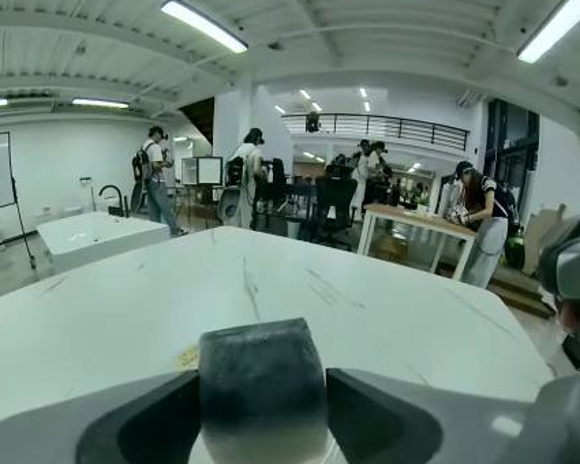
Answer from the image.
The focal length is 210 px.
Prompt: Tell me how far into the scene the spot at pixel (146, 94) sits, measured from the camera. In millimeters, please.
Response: 3516

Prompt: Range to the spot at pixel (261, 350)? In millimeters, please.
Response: 92

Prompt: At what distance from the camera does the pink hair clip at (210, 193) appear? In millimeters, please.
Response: Not in this picture

